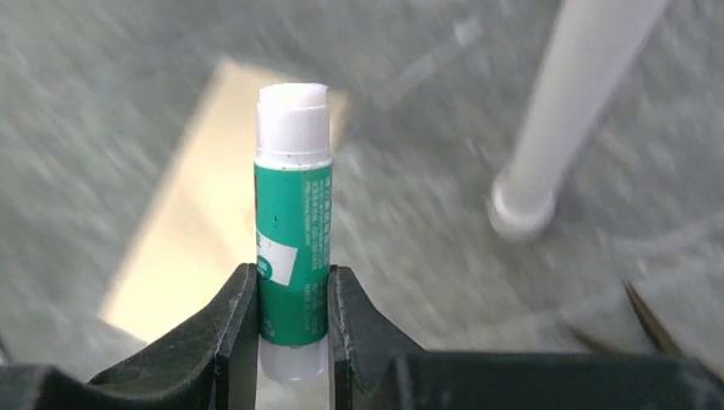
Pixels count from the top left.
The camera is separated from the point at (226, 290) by 0.121 meters.
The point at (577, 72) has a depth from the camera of 0.173 meters.
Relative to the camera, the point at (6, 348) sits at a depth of 0.374 meters.
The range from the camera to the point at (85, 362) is 0.364 meters.
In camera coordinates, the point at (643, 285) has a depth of 0.340 meters.
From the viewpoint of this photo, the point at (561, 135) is 0.214 meters away.
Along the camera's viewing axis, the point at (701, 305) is 0.334 meters out.
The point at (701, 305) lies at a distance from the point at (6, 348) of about 0.473 meters.
